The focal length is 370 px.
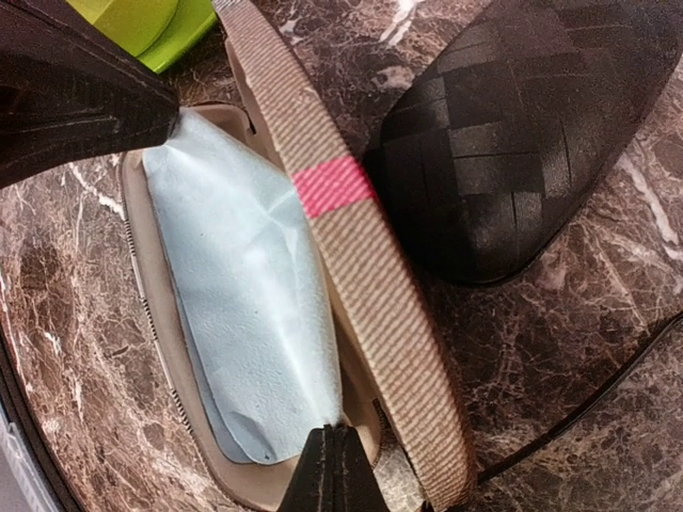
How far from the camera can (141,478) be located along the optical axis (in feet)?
0.52

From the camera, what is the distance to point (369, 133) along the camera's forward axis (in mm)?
132

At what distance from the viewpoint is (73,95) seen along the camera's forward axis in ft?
0.22

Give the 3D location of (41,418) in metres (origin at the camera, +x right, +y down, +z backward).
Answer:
(-0.232, 0.129, -0.208)

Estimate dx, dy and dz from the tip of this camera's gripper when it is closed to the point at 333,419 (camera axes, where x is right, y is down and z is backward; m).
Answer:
(0.000, -0.004, -0.007)

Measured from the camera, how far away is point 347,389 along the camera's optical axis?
0.11 meters

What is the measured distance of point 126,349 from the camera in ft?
0.56

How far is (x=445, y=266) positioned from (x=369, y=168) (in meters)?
0.04

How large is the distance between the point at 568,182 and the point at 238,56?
0.08m

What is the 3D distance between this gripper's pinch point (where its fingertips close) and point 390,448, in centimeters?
3.4

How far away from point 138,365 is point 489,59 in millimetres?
198

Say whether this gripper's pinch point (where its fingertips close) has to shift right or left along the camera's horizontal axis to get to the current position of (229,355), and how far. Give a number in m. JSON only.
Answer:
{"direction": "left", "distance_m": 0.034}

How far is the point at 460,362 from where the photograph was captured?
0.367 ft

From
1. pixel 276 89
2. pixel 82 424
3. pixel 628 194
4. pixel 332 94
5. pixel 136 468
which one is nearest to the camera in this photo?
pixel 276 89

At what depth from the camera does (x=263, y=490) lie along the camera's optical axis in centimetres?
9.8

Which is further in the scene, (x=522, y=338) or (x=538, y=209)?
(x=522, y=338)

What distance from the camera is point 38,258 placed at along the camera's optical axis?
0.726 feet

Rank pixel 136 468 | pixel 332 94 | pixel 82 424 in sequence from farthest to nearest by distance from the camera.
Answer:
pixel 82 424 > pixel 136 468 > pixel 332 94

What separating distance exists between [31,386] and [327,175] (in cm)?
31.3

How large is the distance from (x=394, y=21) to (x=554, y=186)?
0.11 meters

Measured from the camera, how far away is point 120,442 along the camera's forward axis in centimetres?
16.8

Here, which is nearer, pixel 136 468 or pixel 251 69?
pixel 251 69

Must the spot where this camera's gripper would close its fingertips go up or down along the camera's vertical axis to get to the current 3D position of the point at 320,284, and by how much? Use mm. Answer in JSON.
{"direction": "up", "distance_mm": 44}

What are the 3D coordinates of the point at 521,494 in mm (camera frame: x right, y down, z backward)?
(66, 83, -97)

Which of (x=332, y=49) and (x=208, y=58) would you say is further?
(x=208, y=58)

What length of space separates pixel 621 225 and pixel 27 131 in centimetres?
17.8

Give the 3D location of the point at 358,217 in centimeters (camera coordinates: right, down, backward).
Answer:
(0.4, -0.7, -6.0)
